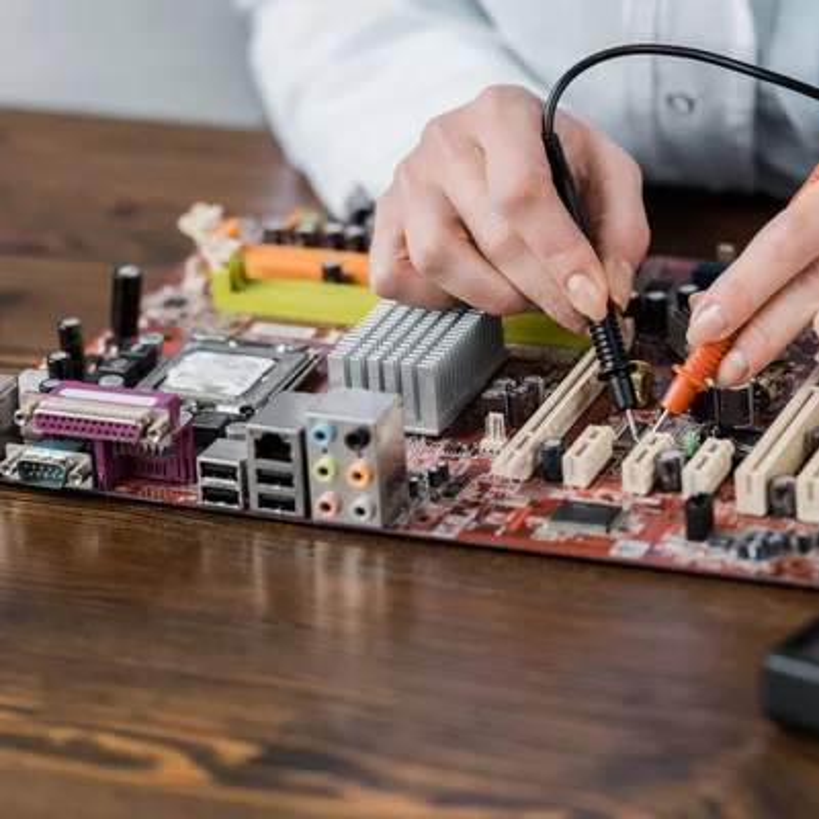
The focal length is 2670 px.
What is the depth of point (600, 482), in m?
0.75
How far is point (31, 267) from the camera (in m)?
0.95
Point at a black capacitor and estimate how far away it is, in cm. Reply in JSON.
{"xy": [125, 302], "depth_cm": 85.7}
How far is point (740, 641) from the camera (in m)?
0.69
